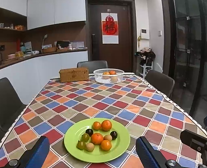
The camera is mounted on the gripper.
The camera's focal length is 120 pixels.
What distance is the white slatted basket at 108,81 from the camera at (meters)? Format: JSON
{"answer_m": 0.966}
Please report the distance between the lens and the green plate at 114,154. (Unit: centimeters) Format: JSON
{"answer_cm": 31.1}
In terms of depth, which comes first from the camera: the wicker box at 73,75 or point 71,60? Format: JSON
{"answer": "wicker box at 73,75"}
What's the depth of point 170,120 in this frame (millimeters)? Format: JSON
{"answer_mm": 497}
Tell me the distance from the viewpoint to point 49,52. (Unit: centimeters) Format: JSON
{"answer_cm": 195.8}
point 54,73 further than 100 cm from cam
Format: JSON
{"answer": true}
